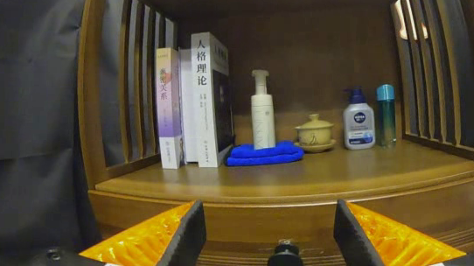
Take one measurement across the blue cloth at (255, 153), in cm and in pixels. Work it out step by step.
Physical span: about 12.7 cm
Edge pixels: (229, 156), (303, 150)
Span in the image = sqrt((303 - 229)^2 + (156 - 150)^2) = 74 px
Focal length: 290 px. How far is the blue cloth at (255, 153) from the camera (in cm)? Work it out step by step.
Distance from the camera = focal length * physical span / span in the image = 290 * 12.7 / 74 = 49.8 cm
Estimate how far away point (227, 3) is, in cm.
58.3
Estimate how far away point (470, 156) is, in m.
0.327
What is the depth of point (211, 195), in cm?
31.1
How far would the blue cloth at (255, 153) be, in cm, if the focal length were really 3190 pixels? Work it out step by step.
Distance from the camera = focal length * physical span / span in the image = 3190 * 12.7 / 74 = 547.5 cm
